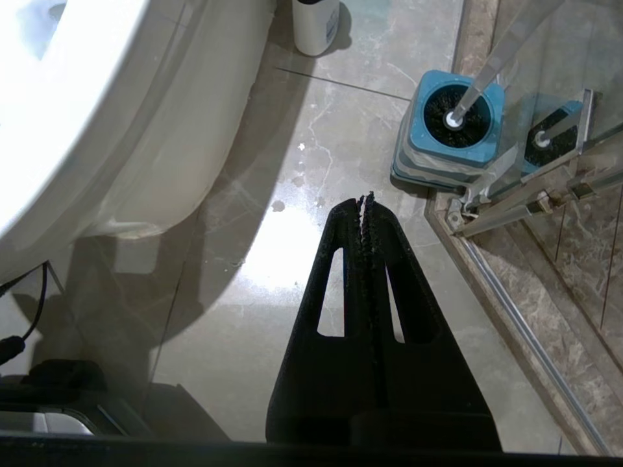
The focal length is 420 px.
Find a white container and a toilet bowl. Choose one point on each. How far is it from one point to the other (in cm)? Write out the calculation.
White container: pixel (315, 33), depth: about 60.7 cm
Toilet bowl: pixel (75, 98), depth: about 24.3 cm
Difference across the image: about 25.1 cm
Depth difference = 60.7 - 24.3 = 36.4 cm
Distance = sqrt(difference across the image^2 + depth difference^2) = sqrt(25.1^2 + 36.4^2) = 44.2 cm
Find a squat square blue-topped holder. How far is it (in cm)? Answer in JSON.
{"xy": [476, 154], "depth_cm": 47.0}
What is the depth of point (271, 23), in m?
0.666
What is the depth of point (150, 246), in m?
0.629
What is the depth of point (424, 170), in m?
0.531
